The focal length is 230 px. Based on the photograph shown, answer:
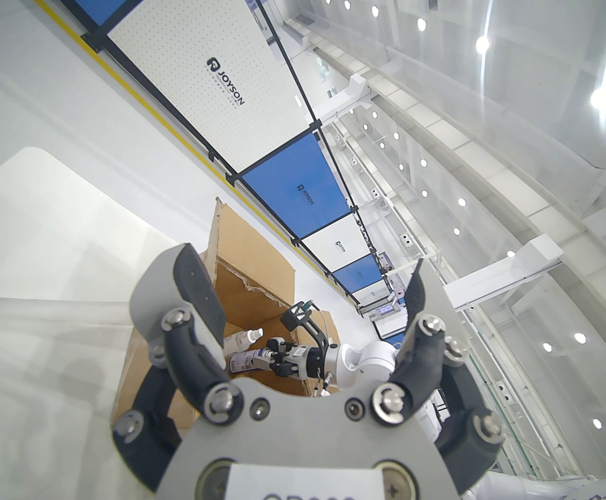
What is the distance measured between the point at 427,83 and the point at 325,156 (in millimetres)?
4696

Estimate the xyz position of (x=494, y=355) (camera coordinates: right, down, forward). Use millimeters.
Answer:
(4781, 2700, 5488)

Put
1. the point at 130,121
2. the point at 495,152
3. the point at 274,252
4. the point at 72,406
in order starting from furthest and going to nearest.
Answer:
the point at 495,152
the point at 130,121
the point at 274,252
the point at 72,406

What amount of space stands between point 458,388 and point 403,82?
7.608m

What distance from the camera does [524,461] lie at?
4634 millimetres

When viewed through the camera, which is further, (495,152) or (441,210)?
(441,210)

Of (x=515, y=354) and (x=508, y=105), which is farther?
(x=515, y=354)

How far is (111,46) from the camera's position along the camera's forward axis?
1.432 metres

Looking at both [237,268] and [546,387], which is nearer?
[237,268]

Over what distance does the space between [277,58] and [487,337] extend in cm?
744.3

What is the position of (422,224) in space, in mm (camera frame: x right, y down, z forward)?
(3425, -762, 6688)

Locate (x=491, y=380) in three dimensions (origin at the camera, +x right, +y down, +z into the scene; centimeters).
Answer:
(467.9, 333.8, 543.7)

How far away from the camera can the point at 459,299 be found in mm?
4830

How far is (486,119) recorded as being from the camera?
14.734 feet

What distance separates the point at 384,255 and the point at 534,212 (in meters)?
3.418

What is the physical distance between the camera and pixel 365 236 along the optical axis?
3884mm

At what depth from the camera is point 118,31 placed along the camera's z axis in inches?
54.57

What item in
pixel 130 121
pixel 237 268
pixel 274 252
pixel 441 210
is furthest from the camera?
pixel 441 210

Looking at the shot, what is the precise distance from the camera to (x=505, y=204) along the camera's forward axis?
4.731 m

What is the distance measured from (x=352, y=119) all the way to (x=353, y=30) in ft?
7.666

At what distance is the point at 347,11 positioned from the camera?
578.7 centimetres

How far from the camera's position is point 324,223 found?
3.391m

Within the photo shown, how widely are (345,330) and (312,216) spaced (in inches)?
81.37
